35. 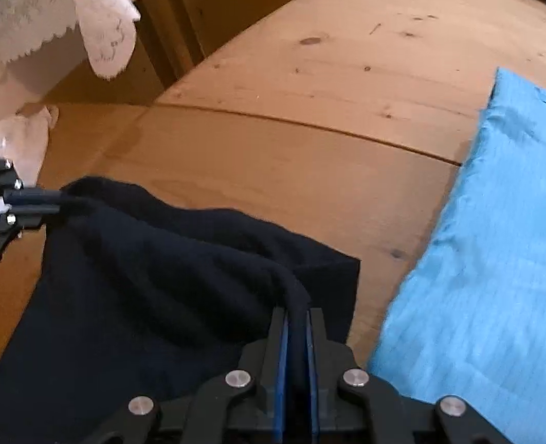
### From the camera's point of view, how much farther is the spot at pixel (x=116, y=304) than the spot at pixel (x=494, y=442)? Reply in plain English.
Just about 10.8 cm.

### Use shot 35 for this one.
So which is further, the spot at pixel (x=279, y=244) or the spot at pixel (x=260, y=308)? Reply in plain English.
The spot at pixel (x=279, y=244) is the more distant one.

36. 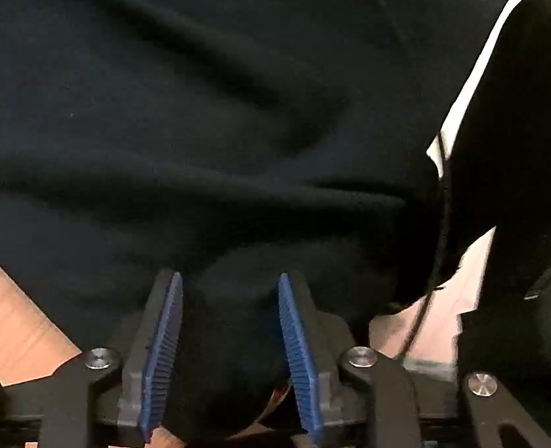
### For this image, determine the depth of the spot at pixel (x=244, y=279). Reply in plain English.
13.0 cm or so.

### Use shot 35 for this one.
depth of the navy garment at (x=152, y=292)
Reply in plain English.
Around 14.6 cm.

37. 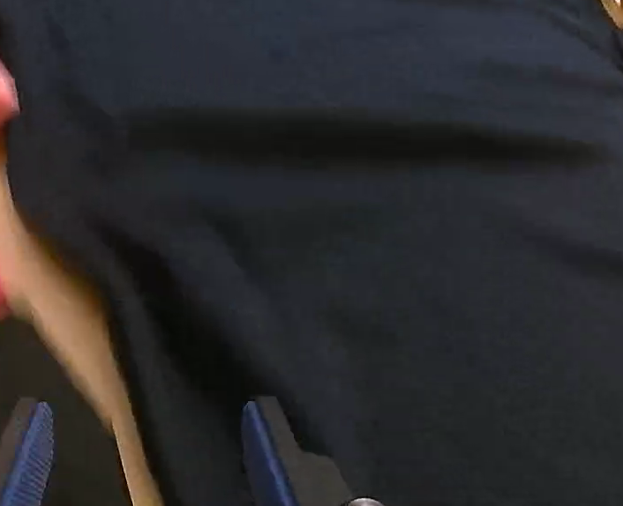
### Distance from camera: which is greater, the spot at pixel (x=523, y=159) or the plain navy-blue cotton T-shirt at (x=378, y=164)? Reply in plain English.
It's the spot at pixel (x=523, y=159).

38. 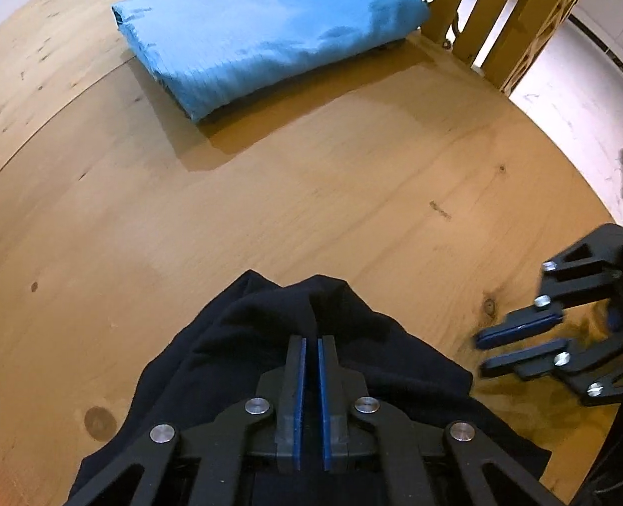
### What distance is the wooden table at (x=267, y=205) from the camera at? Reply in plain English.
23.6 cm from the camera.

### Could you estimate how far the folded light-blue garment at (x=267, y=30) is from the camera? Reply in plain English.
It's about 24.2 cm away.

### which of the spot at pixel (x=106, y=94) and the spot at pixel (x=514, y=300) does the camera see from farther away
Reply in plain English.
The spot at pixel (x=106, y=94) is deeper.

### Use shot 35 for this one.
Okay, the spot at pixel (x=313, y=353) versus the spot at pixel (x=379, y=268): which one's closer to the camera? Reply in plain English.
The spot at pixel (x=313, y=353) is in front.

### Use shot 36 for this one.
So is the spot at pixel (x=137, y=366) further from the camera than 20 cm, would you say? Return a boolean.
False

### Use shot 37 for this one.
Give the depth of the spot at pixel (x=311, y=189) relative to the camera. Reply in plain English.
Maybe 23.2 cm.

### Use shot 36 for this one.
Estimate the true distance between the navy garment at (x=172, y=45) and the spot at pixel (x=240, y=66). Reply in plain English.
approx 2.9 cm

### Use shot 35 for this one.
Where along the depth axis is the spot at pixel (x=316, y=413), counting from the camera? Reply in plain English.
6.6 cm or so.

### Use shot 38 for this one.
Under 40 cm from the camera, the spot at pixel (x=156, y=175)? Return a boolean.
True

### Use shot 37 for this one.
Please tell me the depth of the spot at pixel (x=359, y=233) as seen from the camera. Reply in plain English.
I'd estimate 23.3 cm.

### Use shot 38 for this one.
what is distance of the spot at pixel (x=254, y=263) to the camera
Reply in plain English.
Estimated at 22.1 cm.

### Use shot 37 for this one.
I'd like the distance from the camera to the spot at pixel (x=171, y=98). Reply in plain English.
22.1 cm.

